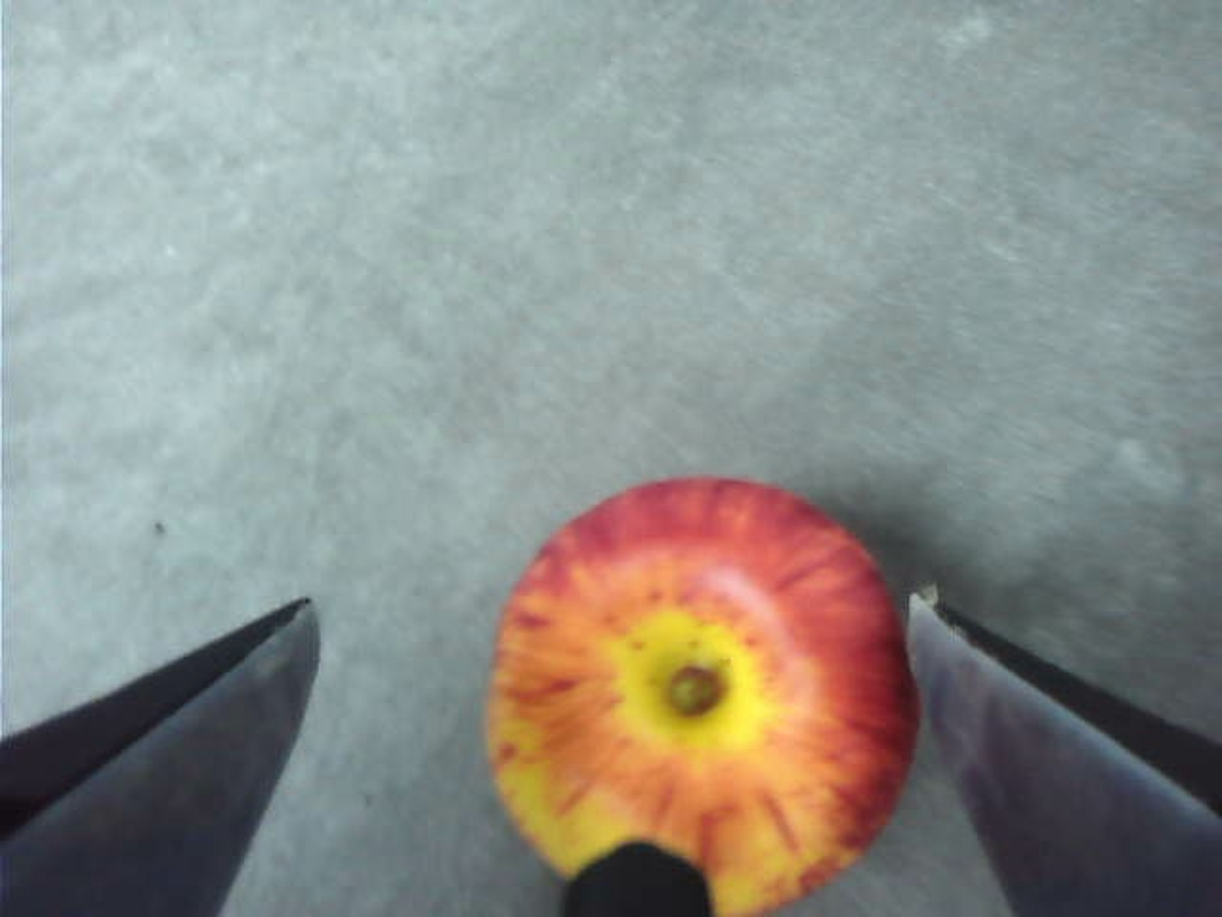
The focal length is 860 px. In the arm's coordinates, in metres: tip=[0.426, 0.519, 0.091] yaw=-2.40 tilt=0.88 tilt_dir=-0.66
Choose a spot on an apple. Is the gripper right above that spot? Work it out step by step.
Apple: at (699, 688)
Going straight down, the gripper lands at: (625, 622)
Offset right in the image ≈ 0.011 m
Offset up in the image ≈ -0.012 m
Image right, in the arm's axes = (cos(yaw), sin(yaw)) = (cos(-2.40), sin(-2.40)) = (-0.737, -0.675)
Image up, in the arm's axes = (-sin(yaw), cos(yaw)) = (0.675, -0.737)
Move = offset right × image right + offset up × image up = 0.011 × (-0.737, -0.675) + (-0.012) × (0.675, -0.737) = (-0.016, 0.001) m
Goal = tip + move = (0.426, 0.519) + (-0.016, 0.001) = (0.410, 0.520) m
Distance to move = √((-0.016)² + 0.001²) = 0.016 m
Lined up (within 0.02 m)? 0.016 < 0.02, so yes
